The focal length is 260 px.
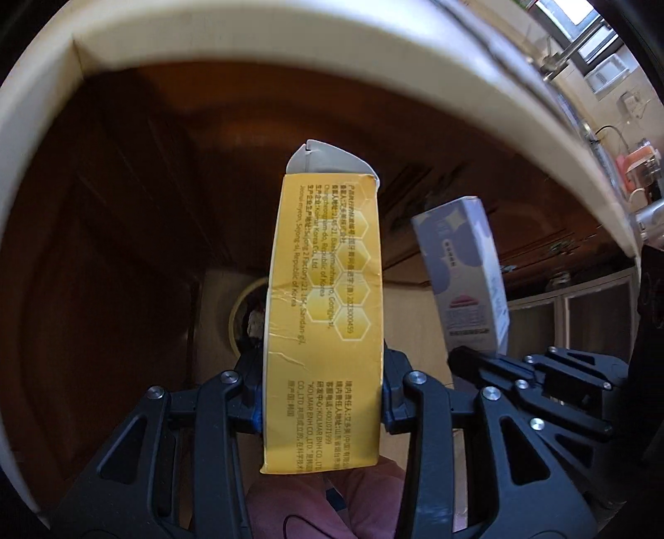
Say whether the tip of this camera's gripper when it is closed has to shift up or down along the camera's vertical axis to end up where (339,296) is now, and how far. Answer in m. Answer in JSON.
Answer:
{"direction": "up", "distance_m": 0.024}

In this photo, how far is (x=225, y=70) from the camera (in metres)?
0.135

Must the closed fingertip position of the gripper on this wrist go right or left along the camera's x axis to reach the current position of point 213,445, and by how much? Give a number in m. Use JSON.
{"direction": "left", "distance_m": 0.030}

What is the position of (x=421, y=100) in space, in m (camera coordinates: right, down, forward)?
(0.071, -0.126, 0.156)

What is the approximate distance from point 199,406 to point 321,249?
0.233 feet

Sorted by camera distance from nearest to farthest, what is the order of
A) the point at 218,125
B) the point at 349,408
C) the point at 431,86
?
the point at 349,408, the point at 431,86, the point at 218,125

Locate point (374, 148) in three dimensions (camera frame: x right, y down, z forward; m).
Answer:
(0.044, -0.112, 0.223)

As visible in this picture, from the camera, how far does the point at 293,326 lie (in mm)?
87

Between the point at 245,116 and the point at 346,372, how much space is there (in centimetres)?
21.4

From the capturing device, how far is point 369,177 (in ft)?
0.357

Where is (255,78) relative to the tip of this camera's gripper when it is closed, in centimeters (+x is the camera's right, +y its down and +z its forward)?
(-5.4, -17.4, 1.6)

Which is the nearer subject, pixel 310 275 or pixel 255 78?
pixel 310 275

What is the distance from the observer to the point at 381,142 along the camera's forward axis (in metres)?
0.214

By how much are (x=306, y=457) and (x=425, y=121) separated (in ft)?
0.774

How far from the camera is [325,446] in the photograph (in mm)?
74

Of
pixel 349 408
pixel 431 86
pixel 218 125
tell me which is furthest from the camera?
pixel 218 125

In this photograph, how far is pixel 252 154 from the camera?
9.52 inches

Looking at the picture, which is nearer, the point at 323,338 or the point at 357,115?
the point at 323,338

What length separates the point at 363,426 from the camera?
0.252ft

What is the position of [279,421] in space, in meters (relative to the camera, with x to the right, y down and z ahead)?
(-0.017, 0.055, 0.076)

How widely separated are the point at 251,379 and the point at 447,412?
0.067 meters

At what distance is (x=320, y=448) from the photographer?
0.242ft

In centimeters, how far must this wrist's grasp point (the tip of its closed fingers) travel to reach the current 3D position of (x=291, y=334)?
4.7

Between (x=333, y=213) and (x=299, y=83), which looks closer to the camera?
(x=333, y=213)

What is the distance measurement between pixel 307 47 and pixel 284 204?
11.6cm

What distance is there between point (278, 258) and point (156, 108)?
208mm

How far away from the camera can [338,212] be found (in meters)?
0.102
